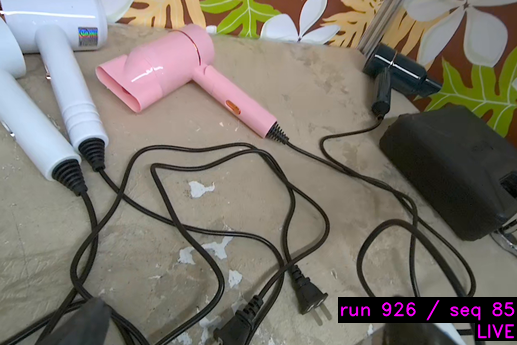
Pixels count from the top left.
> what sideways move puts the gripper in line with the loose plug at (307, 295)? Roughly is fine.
54 mm right
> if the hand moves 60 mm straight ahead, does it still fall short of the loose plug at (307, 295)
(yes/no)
Yes
